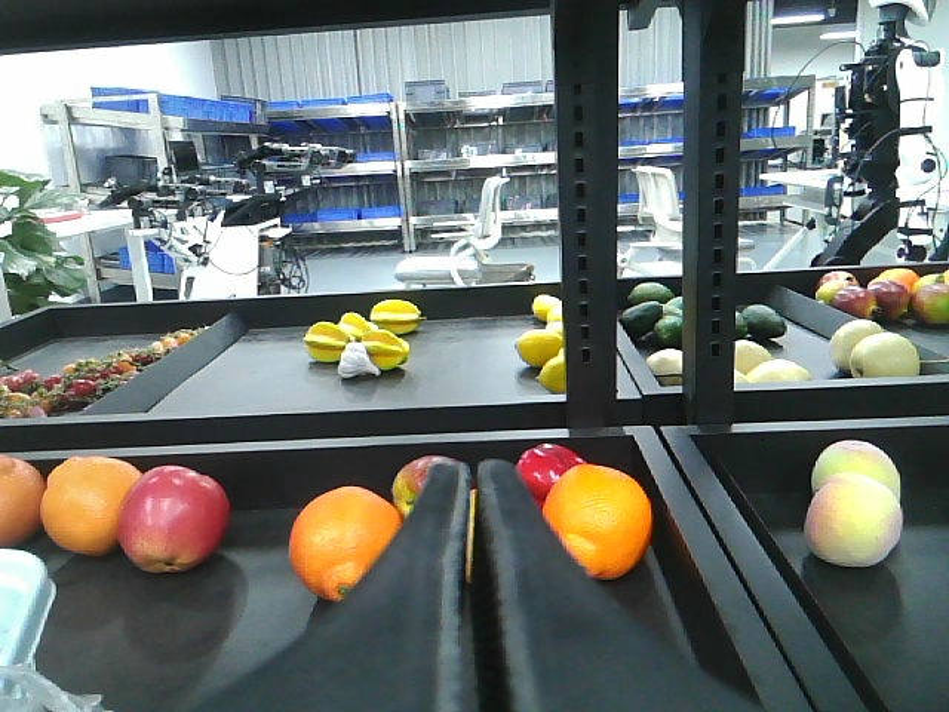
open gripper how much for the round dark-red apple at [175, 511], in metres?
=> 0.092
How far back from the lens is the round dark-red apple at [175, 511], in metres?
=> 0.648
